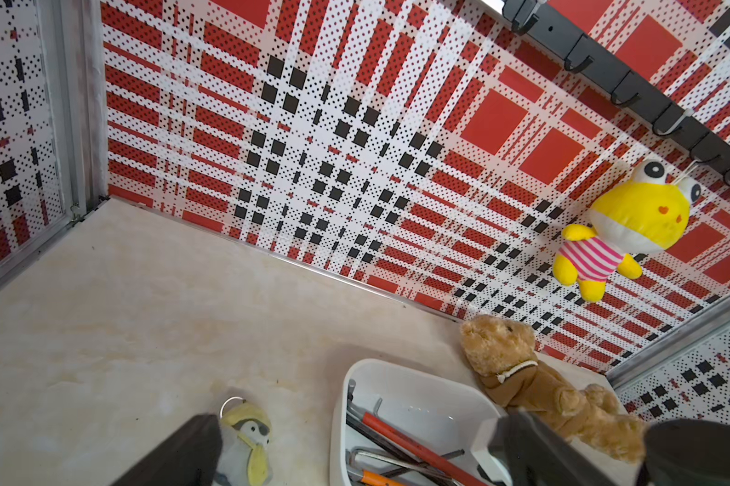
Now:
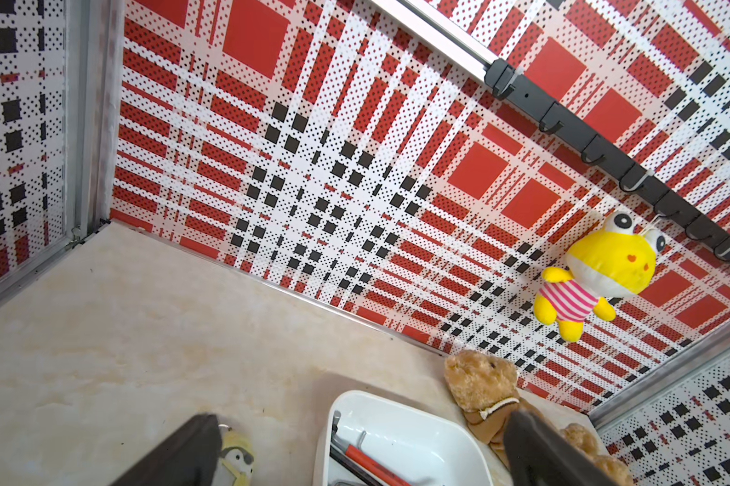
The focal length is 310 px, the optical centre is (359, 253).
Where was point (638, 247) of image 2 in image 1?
[671, 198]
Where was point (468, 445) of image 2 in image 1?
[485, 409]
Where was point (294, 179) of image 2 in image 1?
[296, 143]
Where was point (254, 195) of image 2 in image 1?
[255, 163]
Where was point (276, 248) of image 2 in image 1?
[282, 218]
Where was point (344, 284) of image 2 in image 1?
[353, 252]
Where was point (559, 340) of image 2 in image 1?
[578, 301]
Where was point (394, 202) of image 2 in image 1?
[403, 163]
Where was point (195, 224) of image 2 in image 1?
[196, 197]
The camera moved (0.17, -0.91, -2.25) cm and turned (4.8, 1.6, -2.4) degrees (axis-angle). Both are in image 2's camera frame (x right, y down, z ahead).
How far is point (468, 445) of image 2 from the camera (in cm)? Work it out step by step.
In image 1: (485, 409)
Lens distortion: small, but non-square pixels can throw off triangulation
Depth by eye ≈ 46.2 cm
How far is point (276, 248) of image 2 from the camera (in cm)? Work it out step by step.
In image 1: (282, 218)
Lens distortion: small
Without the rotation = (282, 218) rotated by (-4.8, -1.6, 2.4) degrees = (274, 241)
Disparity in y = 241 - 248 = -7 px, too small to triangulate
Depth by eye ≈ 58.5 cm
